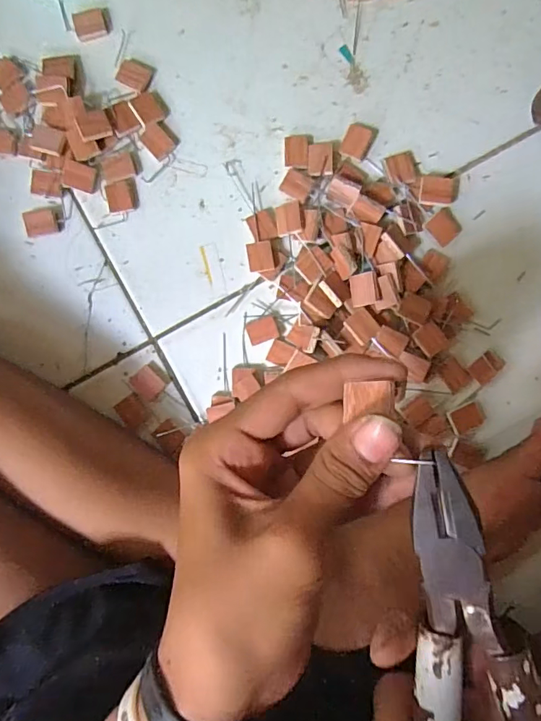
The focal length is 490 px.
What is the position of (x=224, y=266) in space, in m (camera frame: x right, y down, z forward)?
(-0.037, -0.075, 0.393)

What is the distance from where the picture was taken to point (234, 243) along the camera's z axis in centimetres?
39.2

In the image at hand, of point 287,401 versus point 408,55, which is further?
point 408,55

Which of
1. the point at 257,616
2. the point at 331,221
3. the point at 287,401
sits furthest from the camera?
the point at 331,221

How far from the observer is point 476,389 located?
0.388m

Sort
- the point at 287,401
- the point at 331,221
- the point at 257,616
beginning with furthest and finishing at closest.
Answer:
the point at 331,221, the point at 287,401, the point at 257,616

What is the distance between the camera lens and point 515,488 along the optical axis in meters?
0.335

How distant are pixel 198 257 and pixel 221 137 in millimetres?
96

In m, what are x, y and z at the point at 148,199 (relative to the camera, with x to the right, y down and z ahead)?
(-0.097, -0.128, 0.391)

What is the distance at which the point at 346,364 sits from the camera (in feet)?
0.650

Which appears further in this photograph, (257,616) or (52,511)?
(52,511)

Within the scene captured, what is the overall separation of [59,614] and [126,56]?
40.6 centimetres

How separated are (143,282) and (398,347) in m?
0.207

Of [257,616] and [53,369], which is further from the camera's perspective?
[53,369]

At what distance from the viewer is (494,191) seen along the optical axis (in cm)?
38.7

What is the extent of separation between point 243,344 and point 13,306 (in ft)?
0.609

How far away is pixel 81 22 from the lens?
389 millimetres

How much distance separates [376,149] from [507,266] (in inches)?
5.46

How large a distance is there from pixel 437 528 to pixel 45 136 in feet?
1.280

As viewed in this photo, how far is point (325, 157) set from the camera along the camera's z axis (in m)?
0.378

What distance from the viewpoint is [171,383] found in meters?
0.394

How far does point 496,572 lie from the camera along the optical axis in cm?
37.6

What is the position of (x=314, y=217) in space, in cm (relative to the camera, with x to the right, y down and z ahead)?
(3.3, -11.0, 37.8)
